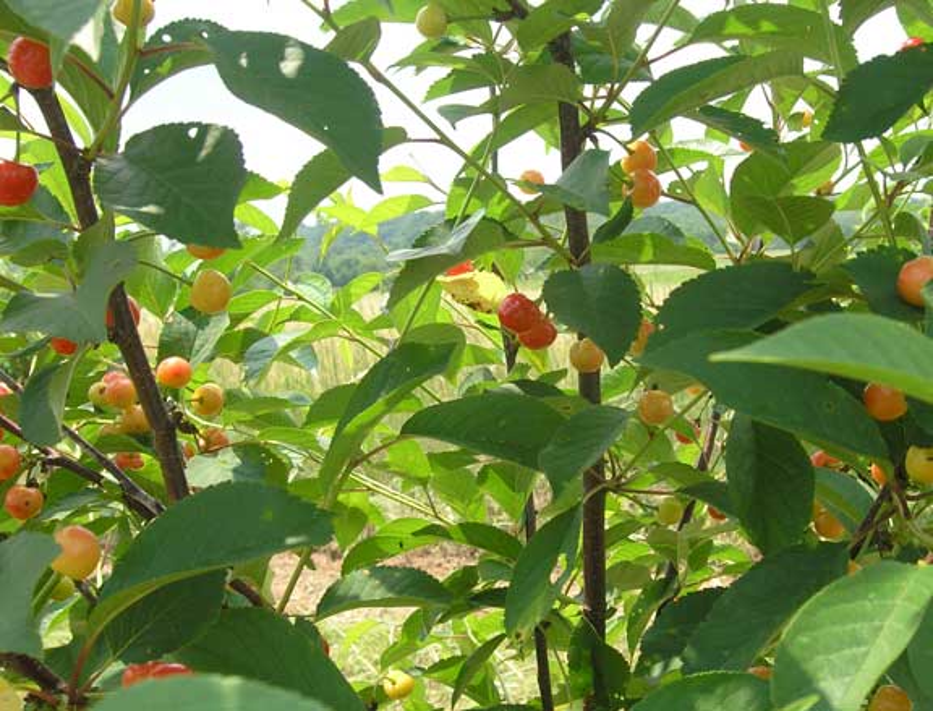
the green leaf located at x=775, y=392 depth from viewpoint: 667 mm
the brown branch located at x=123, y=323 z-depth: 792 mm
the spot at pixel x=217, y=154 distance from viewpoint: 743 mm
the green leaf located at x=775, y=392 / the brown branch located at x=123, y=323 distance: 322 mm
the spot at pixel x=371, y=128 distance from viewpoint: 696 mm
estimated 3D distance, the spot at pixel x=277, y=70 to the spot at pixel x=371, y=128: 48 mm
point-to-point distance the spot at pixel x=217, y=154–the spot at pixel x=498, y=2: 230 mm
